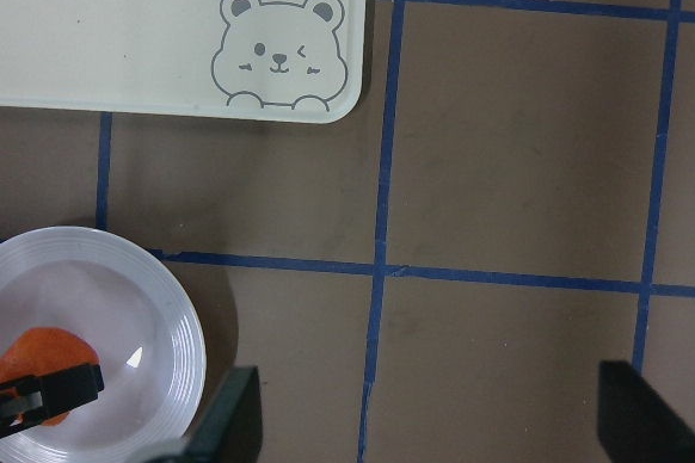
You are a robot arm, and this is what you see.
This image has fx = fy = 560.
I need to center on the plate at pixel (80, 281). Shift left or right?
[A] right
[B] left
B
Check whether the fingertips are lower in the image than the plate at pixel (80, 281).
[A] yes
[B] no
A
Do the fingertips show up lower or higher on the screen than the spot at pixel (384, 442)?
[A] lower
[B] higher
B
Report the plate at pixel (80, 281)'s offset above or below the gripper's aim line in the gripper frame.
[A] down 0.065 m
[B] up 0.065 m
A
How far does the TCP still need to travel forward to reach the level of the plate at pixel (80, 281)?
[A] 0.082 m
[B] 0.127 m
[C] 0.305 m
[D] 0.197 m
C
